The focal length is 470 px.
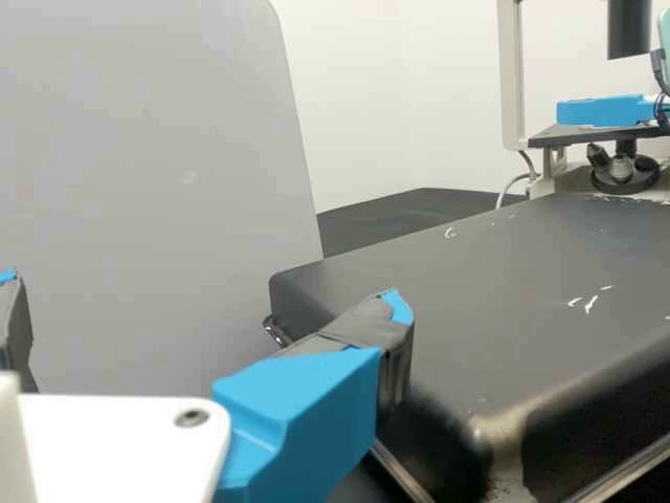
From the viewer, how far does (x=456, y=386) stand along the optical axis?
0.208 metres

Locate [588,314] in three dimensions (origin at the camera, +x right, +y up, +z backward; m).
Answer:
(0.137, -0.033, -0.253)

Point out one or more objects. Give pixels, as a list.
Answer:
- white plate (94, 445)

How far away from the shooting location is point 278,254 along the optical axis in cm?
44.1

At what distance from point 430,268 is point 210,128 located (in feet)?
0.707

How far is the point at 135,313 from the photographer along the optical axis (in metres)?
0.382

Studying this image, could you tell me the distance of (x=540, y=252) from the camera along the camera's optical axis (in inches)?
13.98

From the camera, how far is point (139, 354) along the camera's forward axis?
38.8 cm

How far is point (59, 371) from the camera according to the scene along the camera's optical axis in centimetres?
35.9

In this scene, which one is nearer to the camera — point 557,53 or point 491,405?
point 491,405

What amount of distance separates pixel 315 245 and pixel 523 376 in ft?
0.921

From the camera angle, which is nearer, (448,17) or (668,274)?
(668,274)

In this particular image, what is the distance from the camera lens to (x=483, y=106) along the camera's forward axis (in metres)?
1.200

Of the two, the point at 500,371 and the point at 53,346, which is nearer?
the point at 500,371

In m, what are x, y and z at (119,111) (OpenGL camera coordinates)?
(-0.161, 0.107, -0.358)

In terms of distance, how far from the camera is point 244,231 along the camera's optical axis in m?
0.421

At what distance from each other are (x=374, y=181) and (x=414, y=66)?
1.115 ft

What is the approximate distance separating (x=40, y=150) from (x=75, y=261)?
0.270 feet
